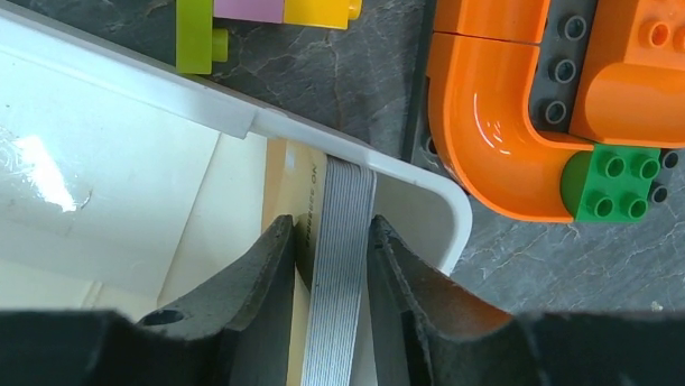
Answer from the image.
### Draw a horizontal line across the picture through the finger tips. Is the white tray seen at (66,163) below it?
No.

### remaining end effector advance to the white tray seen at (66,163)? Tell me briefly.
24 mm more.

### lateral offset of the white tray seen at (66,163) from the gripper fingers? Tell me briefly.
Best guess: 90 mm left.

